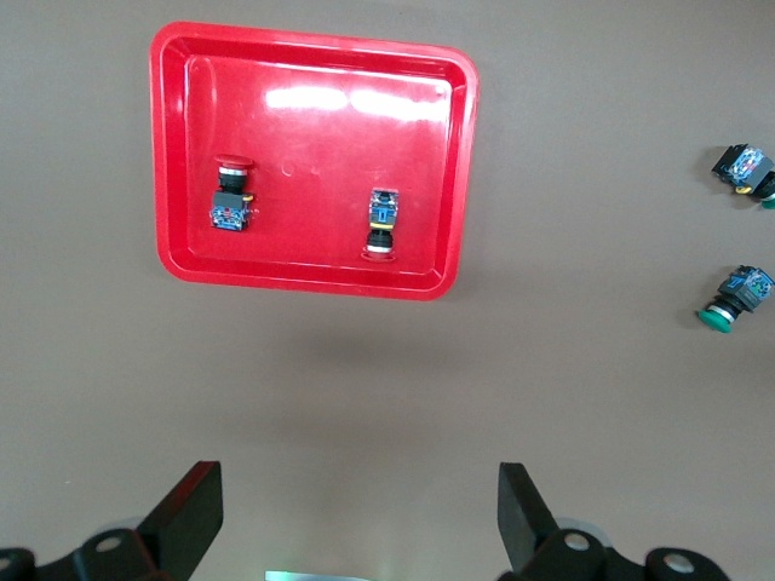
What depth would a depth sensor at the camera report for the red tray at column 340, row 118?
50.6 centimeters

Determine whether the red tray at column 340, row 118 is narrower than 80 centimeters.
yes

